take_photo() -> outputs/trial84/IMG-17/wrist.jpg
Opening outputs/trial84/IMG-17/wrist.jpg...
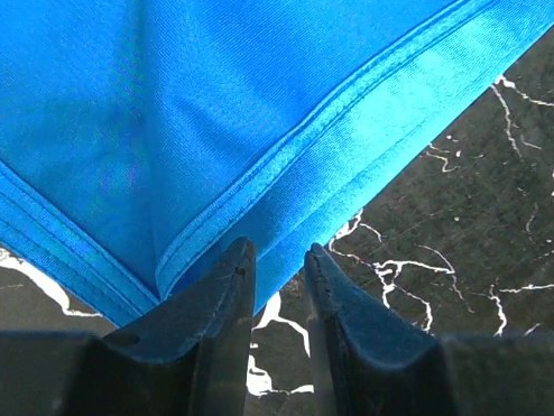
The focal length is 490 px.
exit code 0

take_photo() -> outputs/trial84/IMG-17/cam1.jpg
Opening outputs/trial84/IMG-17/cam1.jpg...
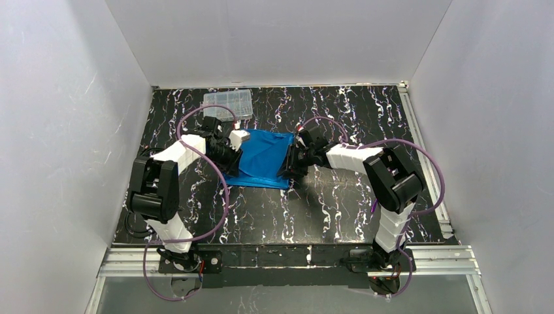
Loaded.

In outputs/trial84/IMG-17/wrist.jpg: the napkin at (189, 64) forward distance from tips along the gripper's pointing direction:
36 mm
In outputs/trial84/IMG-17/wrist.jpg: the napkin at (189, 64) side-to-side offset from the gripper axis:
25 mm left
